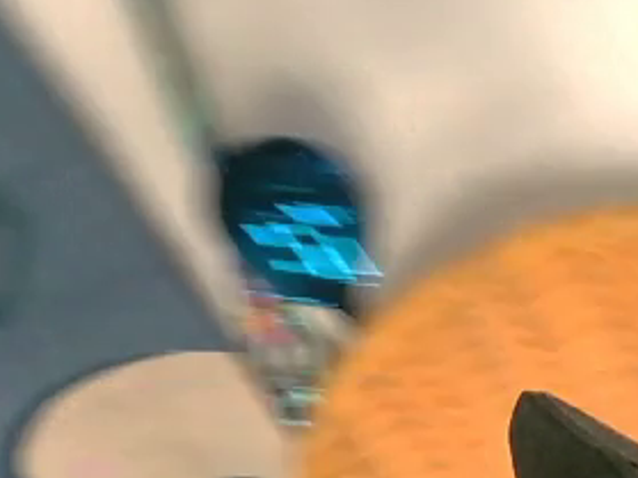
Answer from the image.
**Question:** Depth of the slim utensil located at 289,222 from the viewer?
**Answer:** Approximately 8.6 inches.

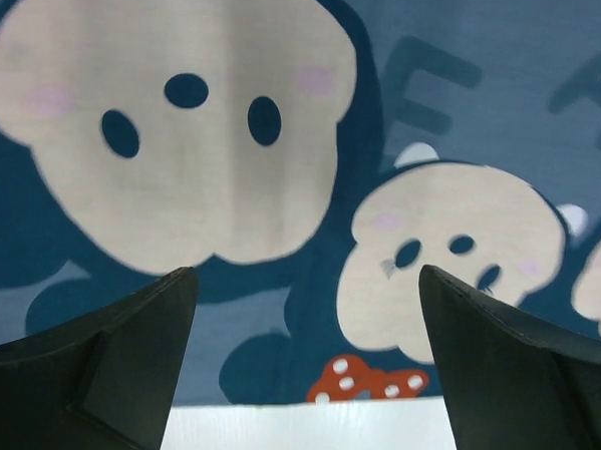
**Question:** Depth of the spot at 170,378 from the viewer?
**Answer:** Approximately 4.8 inches.

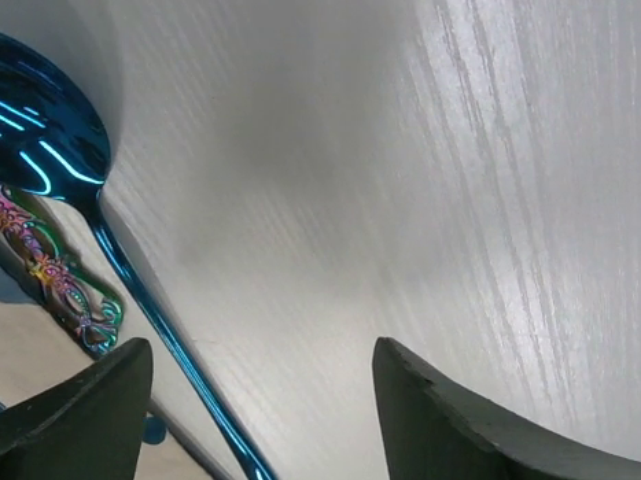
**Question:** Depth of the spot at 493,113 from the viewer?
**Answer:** Approximately 5.2 inches.

